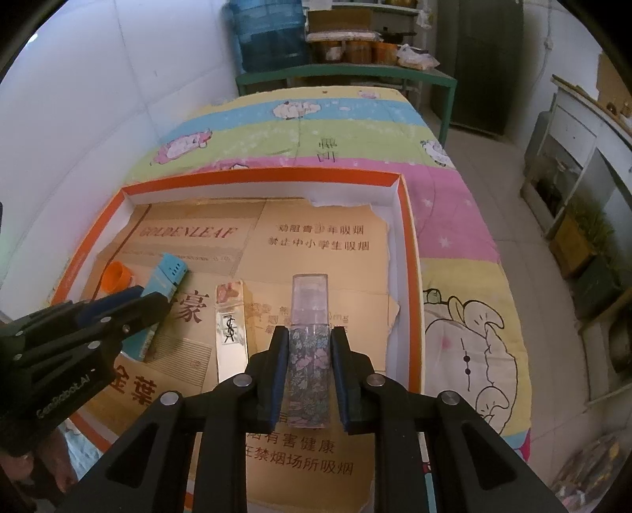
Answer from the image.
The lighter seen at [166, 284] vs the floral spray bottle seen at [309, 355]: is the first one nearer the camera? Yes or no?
no
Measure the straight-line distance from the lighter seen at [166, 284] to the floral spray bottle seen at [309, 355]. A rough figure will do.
Around 0.11 m, point to point.
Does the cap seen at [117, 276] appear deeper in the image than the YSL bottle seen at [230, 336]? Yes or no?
yes
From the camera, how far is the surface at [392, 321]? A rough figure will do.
Around 0.13 m.
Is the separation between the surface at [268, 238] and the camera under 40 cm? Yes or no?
yes
